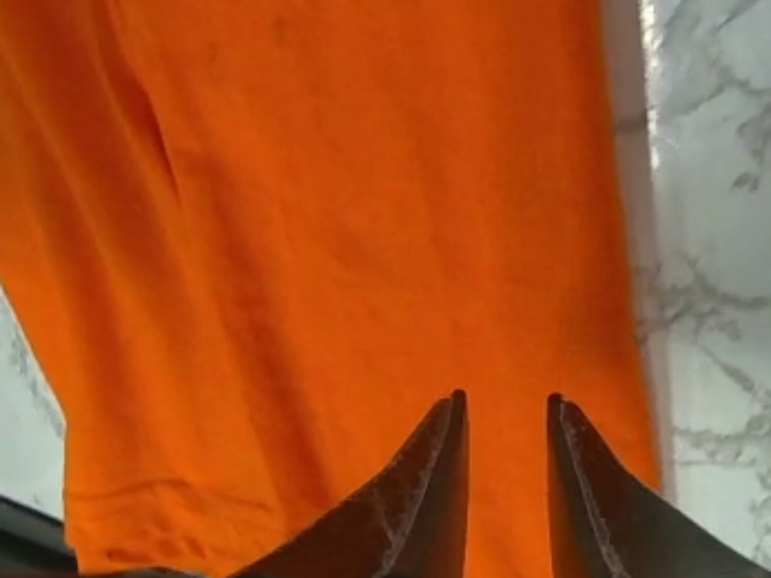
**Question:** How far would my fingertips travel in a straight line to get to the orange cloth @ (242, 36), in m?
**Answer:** 0.094

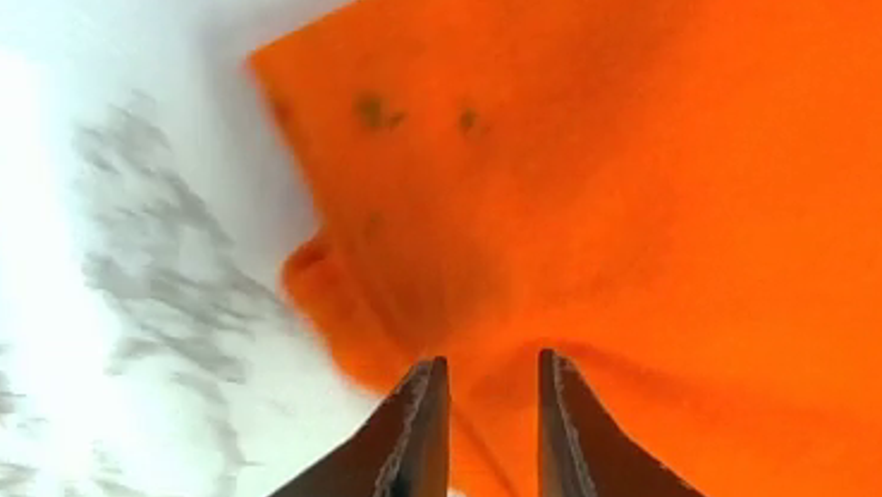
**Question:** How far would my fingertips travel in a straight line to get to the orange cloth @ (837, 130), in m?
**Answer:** 0.082

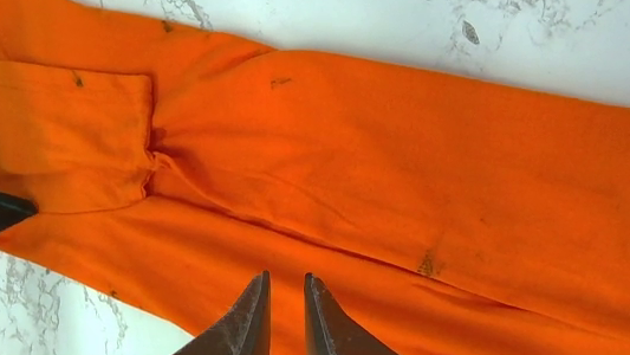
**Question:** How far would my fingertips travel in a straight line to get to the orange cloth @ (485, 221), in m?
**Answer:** 0.145

